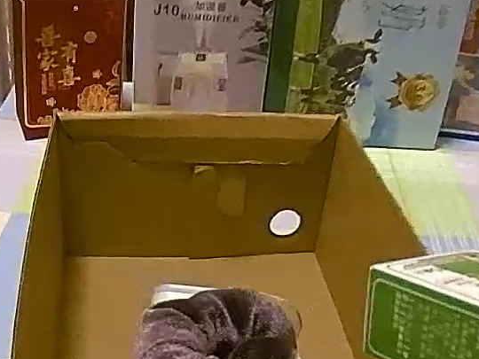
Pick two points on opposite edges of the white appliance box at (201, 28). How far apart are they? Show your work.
True span: about 13.1 cm
Edge pixels: (132, 24), (268, 32)
Span in the image = sqrt((268 - 132)^2 + (32 - 24)^2) = 136 px
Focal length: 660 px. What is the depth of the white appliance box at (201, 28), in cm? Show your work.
Distance = focal length * true span / span in the image = 660 * 13.1 / 136 = 63.6 cm
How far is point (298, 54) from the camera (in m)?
0.640
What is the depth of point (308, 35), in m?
0.628
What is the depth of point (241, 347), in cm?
13.6
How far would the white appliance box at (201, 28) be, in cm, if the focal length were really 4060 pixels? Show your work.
Distance = focal length * true span / span in the image = 4060 * 13.1 / 136 = 391.1 cm
